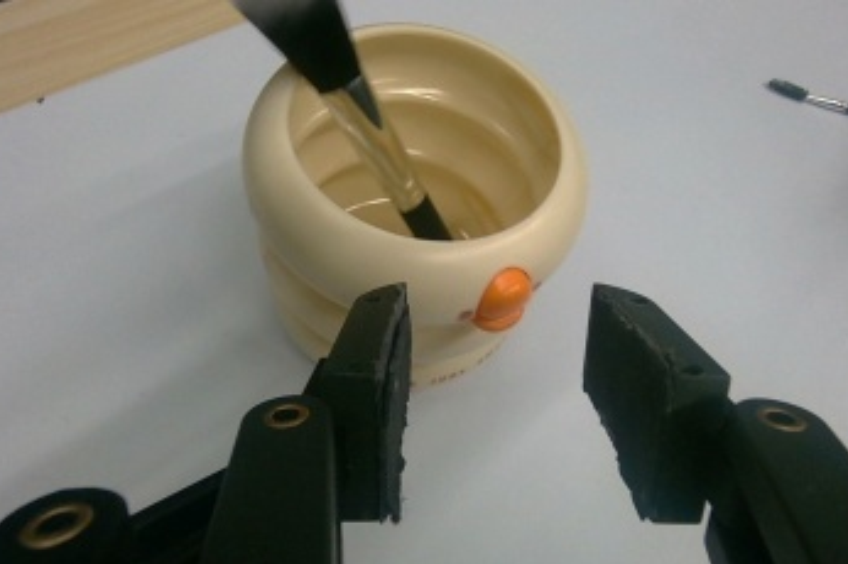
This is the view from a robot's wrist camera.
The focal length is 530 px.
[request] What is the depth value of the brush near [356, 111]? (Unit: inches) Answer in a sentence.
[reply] From the viewpoint of this photo, the brush near [356, 111] is 6.2 inches away.
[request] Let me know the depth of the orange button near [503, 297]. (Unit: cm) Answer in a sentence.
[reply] The z-distance from the camera to the orange button near [503, 297] is 13.9 centimeters.
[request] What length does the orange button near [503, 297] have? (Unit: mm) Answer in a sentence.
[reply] Judging from the image, the orange button near [503, 297] is about 20 millimeters long.
